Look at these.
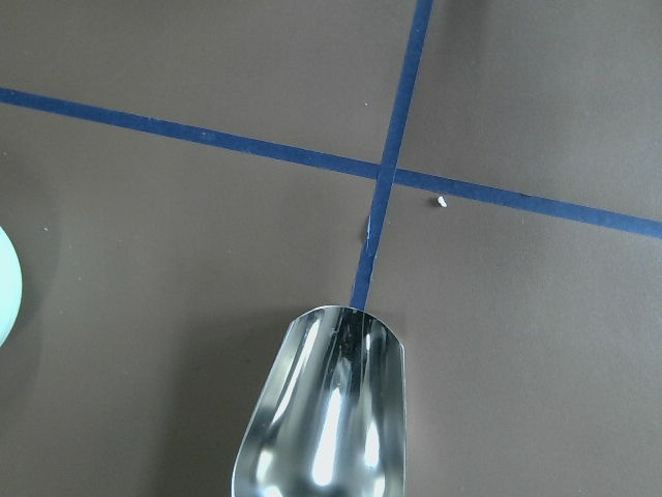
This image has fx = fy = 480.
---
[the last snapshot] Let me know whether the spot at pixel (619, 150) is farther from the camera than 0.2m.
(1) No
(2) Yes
2
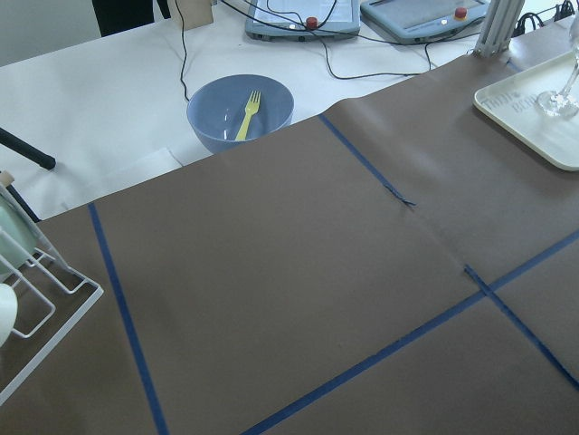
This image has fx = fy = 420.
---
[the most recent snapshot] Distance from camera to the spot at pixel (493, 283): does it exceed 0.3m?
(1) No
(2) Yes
2
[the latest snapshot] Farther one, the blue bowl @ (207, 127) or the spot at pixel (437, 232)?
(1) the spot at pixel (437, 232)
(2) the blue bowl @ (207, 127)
2
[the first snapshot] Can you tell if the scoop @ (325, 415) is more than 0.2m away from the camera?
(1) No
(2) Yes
2
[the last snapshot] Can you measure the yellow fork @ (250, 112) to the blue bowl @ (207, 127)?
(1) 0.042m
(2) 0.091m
2
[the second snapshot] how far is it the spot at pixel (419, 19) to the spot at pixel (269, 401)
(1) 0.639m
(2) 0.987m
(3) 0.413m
2
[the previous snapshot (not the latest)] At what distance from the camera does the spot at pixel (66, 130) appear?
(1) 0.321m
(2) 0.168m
1
